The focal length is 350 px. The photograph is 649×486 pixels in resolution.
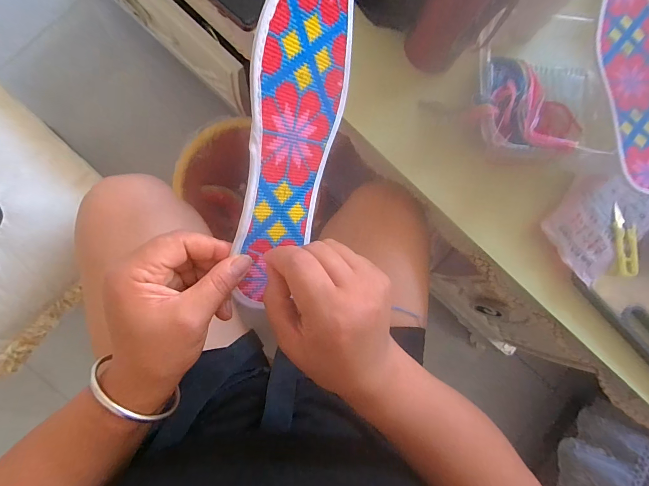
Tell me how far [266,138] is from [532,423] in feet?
3.912

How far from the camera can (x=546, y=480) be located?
0.981m

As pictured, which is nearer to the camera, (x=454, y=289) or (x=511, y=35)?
(x=511, y=35)

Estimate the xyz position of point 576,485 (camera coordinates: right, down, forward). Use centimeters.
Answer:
(53.6, 51.6, 72.1)

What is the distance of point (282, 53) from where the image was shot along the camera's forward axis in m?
0.216

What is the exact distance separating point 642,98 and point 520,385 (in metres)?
0.919

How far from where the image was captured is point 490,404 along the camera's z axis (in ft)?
3.784

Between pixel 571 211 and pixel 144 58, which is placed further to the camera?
pixel 144 58

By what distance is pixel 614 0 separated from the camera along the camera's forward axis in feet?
1.288

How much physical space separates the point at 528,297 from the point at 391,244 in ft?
0.634

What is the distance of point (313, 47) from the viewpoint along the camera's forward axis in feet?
0.762

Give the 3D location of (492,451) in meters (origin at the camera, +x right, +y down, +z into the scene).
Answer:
(0.138, 0.172, 0.281)

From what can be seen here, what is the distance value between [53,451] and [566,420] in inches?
45.39

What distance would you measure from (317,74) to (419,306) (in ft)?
1.053

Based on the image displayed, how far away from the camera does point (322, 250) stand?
0.220 m

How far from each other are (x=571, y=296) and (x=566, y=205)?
0.113 meters

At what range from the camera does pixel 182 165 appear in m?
0.603

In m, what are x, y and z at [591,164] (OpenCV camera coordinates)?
(0.326, -0.096, 0.420)

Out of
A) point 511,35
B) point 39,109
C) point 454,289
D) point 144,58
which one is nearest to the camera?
point 511,35

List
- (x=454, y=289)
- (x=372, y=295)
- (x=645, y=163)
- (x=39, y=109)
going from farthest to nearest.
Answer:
(x=39, y=109) → (x=454, y=289) → (x=645, y=163) → (x=372, y=295)

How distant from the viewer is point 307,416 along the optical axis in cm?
36.5

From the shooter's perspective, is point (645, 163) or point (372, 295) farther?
point (645, 163)

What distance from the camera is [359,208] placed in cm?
46.1
